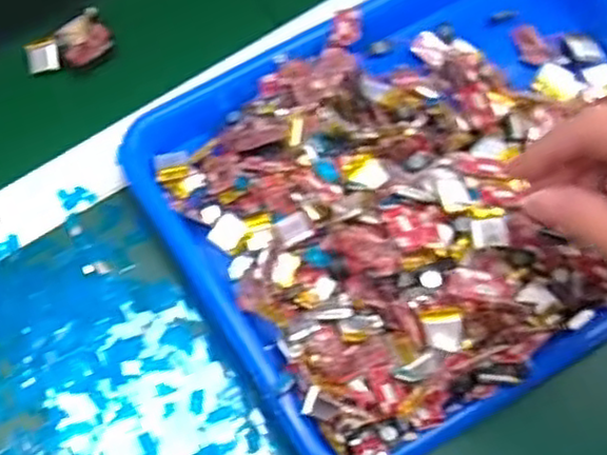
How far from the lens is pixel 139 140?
1.359ft

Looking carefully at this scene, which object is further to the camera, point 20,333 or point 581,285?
point 581,285

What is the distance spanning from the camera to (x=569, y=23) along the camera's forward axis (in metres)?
0.53

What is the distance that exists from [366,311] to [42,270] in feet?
0.63

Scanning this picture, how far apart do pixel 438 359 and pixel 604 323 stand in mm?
102

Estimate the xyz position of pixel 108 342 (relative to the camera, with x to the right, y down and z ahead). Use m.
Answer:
(-0.114, 0.067, 0.391)

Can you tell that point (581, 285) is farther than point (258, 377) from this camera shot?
Yes

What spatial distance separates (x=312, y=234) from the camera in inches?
15.78

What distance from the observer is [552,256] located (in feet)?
1.34

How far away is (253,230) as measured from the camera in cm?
42.1

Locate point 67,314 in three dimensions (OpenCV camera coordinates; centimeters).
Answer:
(-13.9, 5.0, 39.3)

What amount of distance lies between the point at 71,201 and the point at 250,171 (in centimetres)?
11.2

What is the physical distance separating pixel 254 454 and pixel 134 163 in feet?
0.60

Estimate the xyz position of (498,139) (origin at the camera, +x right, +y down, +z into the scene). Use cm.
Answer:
(11.0, -4.8, 46.5)

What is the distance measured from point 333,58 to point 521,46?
0.14 meters

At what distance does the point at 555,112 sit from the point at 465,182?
0.215 ft

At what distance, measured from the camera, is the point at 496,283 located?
15.36 inches

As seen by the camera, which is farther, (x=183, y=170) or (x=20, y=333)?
(x=183, y=170)

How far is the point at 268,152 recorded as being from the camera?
17.11 inches

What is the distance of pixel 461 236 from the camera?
41.0 cm

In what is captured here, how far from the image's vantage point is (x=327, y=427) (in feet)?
1.20
